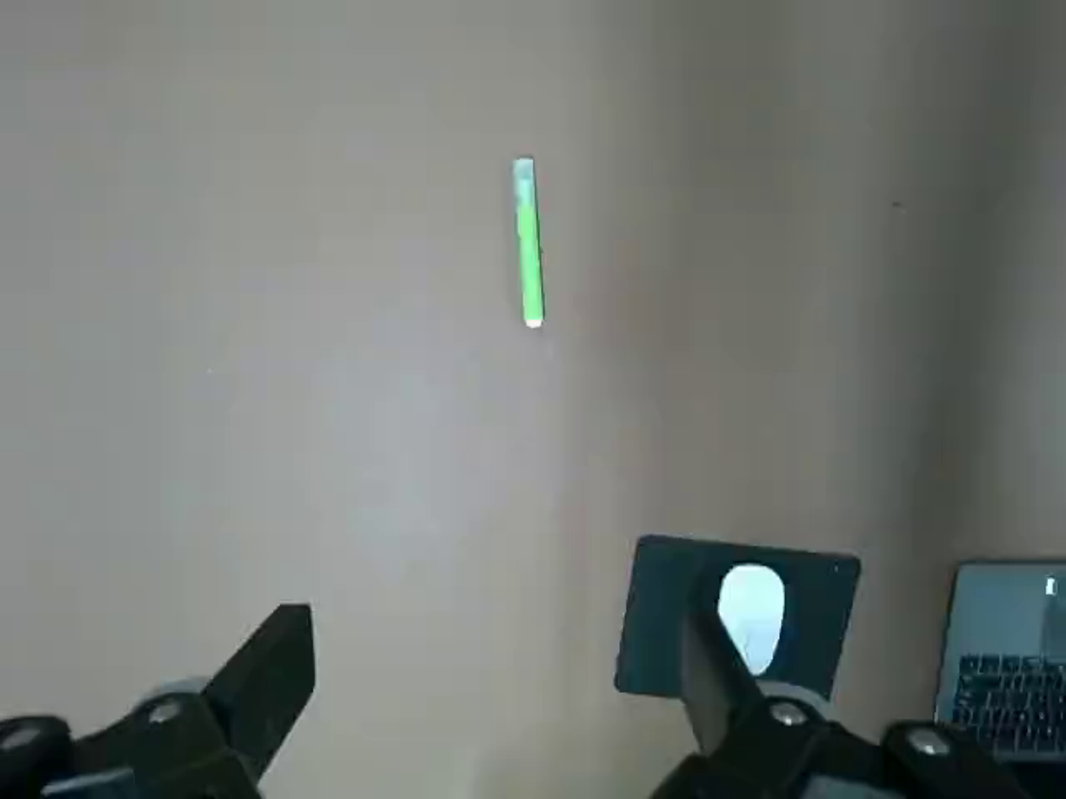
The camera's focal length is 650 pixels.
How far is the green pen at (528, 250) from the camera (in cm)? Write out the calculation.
True size ~ 13.4 cm
Endpoints: (522, 157), (534, 326)
Apparent size = sqrt((534 - 522)**2 + (326 - 157)**2) = 169 px
Depth = focal length * true size / apparent size = 650 * 13.4 / 169 = 51.5 cm
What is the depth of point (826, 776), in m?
0.089
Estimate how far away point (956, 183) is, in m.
0.515
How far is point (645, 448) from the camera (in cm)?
55.9
